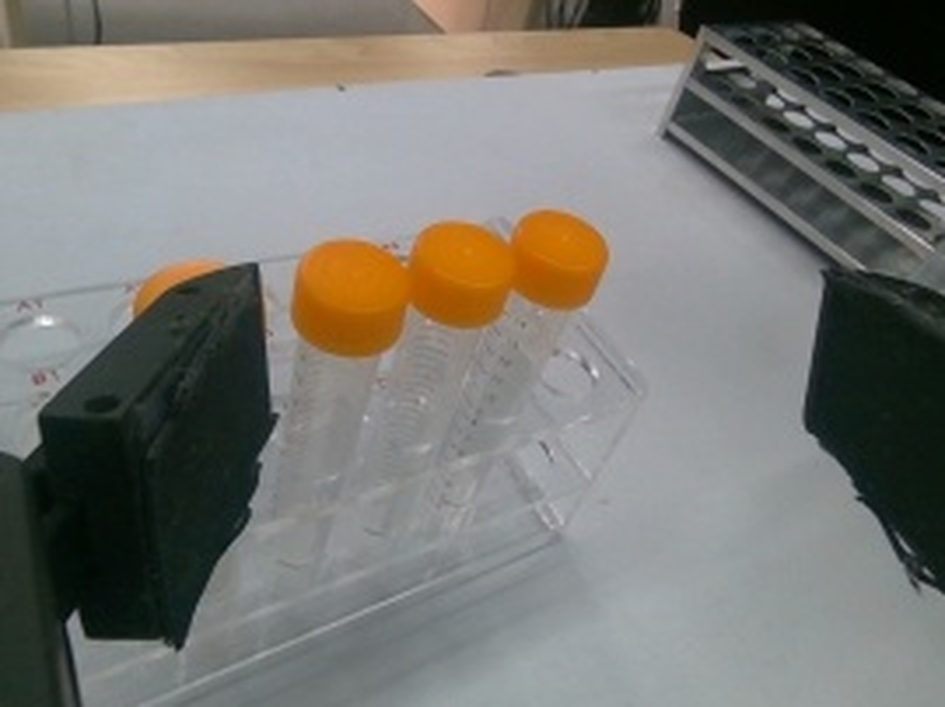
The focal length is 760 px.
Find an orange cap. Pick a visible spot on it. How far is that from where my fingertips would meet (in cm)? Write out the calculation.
Where the fingertips would meet: at (529, 314), depth ~ 11.2 cm
Orange cap: at (351, 292), depth ~ 13.3 cm
Ahead = object depth - fingertip depth = 13.3 - 11.2 = 2.1 cm
Right of the fingertips ~ -2.9 cm
Down from the fingertips ~ -0.4 cm
Total distance = sqrt(ahead**2 + right**2 + down**2) = sqrt(2.1**2 + (-2.9)**2 + (-0.4)**2) = 3.6 cm
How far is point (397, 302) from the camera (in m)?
0.135
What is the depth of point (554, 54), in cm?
59.6
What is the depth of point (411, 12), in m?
2.333
